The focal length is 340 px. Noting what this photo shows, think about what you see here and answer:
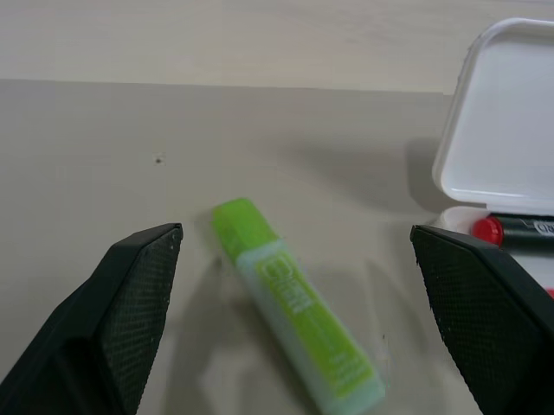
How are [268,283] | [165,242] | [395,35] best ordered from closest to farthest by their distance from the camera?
[165,242] → [268,283] → [395,35]

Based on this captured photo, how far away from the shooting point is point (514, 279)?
2.57 inches

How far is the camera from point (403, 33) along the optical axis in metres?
0.40

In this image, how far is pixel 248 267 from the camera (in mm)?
135

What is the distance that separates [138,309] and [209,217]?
0.345 feet

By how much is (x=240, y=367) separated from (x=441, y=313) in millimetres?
67

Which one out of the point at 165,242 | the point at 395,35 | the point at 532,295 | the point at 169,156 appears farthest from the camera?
the point at 395,35

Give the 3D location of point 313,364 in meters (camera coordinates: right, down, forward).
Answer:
(0.011, 0.050, 0.107)

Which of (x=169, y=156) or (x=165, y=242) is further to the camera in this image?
(x=169, y=156)

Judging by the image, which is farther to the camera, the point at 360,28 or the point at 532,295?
the point at 360,28

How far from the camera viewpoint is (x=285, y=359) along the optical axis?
0.12 metres

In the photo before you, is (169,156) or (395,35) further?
(395,35)

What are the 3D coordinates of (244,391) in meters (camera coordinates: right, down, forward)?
(-0.011, 0.059, 0.109)

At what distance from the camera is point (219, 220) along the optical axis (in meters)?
0.16

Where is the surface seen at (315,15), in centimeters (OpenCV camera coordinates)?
(4.7, -23.9, 41.4)

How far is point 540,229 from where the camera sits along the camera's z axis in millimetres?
168

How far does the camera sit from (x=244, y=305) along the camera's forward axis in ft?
0.44

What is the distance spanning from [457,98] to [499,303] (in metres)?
0.15

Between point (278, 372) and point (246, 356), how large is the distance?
0.01 metres

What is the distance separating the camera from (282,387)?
0.360ft

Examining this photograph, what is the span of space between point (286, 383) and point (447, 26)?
1.555 feet

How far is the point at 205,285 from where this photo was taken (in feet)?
0.46
